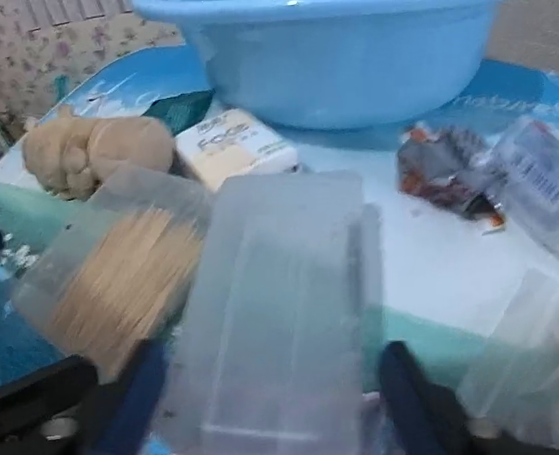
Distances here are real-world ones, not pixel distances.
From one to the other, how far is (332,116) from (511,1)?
63.0cm

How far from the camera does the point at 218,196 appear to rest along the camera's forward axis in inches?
6.75

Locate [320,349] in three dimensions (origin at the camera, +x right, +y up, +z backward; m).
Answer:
(0.012, -0.035, -0.114)

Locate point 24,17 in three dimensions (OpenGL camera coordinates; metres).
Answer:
(-0.794, 0.665, -0.987)

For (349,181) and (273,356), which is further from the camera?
(349,181)

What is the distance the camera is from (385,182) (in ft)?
0.657

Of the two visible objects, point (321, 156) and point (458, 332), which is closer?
point (458, 332)

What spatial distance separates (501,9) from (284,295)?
0.738 metres

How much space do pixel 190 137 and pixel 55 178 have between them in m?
0.087

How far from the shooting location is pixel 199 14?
6.07 inches

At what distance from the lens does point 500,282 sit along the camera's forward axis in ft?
0.500

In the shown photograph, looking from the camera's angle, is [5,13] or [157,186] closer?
[157,186]

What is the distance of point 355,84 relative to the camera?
7.38 inches

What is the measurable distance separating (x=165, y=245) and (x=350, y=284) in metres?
0.088

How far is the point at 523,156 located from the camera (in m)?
0.157

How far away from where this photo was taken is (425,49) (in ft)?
0.562

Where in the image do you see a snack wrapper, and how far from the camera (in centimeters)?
(445, 172), 15.8 centimeters

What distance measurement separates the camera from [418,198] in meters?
0.190
